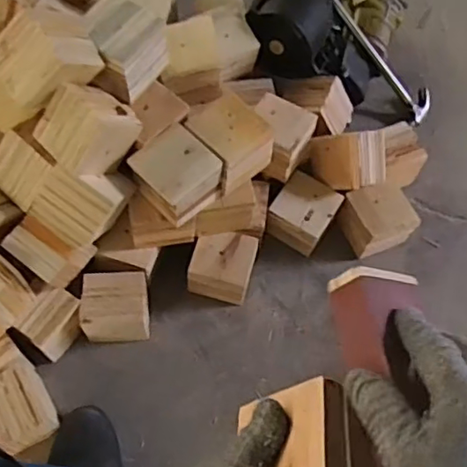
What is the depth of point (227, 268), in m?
0.93
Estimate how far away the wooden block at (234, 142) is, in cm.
86.0
